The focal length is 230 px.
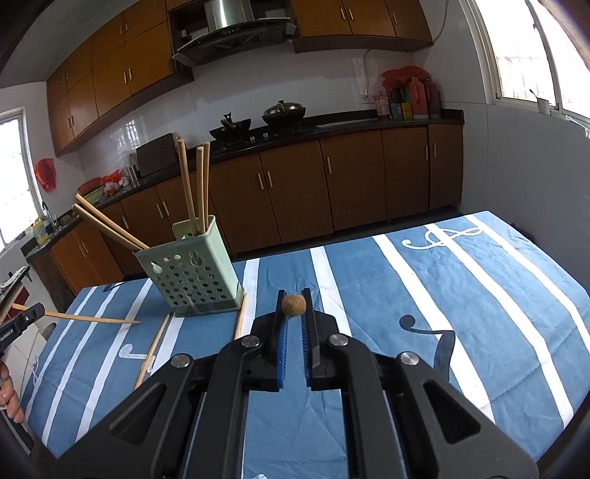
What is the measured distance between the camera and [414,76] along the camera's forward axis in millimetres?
1295

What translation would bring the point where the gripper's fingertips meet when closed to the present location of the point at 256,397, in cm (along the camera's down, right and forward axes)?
(14.2, -4.5, 8.1)

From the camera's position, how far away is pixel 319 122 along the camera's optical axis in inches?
68.15

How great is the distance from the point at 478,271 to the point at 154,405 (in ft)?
1.424

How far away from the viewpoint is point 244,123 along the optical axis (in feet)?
4.613

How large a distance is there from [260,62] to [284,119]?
0.679m

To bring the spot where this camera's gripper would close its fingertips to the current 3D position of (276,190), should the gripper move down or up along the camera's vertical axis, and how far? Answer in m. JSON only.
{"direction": "up", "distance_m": 0.349}

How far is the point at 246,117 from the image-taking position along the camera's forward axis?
1676mm

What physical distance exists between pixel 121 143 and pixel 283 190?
1767 millimetres

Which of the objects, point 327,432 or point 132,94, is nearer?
point 327,432

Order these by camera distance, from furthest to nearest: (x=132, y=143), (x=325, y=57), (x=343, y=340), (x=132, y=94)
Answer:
(x=132, y=143) > (x=325, y=57) > (x=132, y=94) > (x=343, y=340)

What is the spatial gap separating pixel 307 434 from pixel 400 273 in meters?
0.278

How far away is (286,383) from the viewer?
0.222 metres

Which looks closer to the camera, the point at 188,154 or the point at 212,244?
the point at 212,244

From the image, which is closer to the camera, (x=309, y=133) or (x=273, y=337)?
(x=273, y=337)

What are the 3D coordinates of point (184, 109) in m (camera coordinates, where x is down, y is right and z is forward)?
(-1.123, -0.960, 1.576)

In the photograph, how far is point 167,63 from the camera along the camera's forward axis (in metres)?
1.068

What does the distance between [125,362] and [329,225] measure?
4.794ft

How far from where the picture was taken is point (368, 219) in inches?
62.34

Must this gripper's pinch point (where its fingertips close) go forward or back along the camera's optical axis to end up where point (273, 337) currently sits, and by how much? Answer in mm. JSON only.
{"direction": "back", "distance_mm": 45}

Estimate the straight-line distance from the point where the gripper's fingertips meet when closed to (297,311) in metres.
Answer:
0.031

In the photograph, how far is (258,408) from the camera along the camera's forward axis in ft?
0.647

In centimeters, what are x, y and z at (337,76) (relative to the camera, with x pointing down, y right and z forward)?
(-137.5, 35.8, 154.1)

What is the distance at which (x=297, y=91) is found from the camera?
1.601 metres

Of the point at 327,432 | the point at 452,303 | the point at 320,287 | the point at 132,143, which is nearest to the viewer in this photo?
the point at 327,432

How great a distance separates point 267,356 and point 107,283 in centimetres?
211.2

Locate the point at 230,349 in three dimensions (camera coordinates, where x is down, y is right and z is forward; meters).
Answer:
(0.040, -0.023, 0.073)
